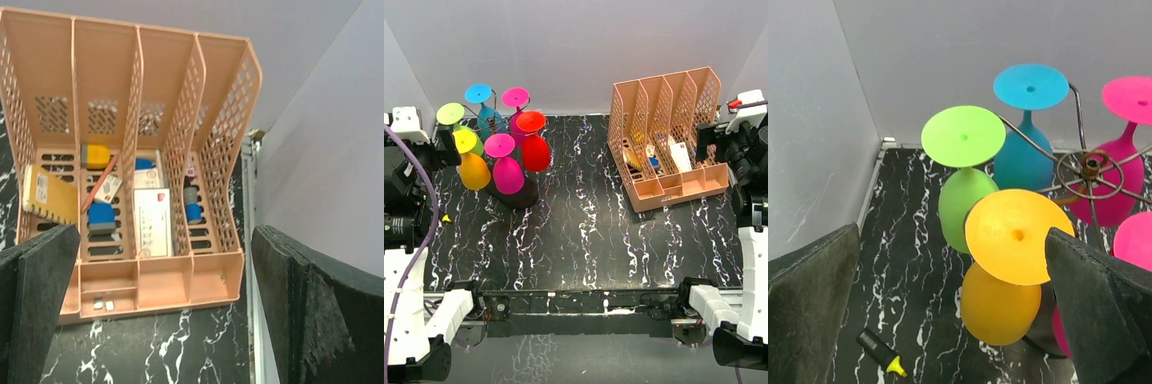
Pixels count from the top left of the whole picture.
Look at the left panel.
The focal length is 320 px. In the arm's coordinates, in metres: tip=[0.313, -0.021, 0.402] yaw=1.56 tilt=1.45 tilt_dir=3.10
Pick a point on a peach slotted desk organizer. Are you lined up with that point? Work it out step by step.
Peach slotted desk organizer: pixel (162, 284)
Where the gripper would land if lowered vertically: (114, 343)
Offset right in the image: about 0.067 m
Offset up in the image: about 0.085 m
Image right, in the arm's axes = (cos(yaw), sin(yaw)) = (cos(1.56), sin(1.56)) = (0.011, 1.000)
Image up, in the arm's axes = (-sin(yaw), cos(yaw)) = (-1.000, 0.011)
Move = offset right * image right + offset up * image up = 0.067 * (0.011, 1.000) + 0.085 * (-1.000, 0.011) = (-0.084, 0.068) m
Goal = tip + move = (0.313, -0.021) + (-0.084, 0.068) = (0.229, 0.047) m
Distance to move = sqrt((-0.084)^2 + 0.068^2) = 0.108 m
Lined up (within 0.02 m)? 0.108 >= 0.02, so no
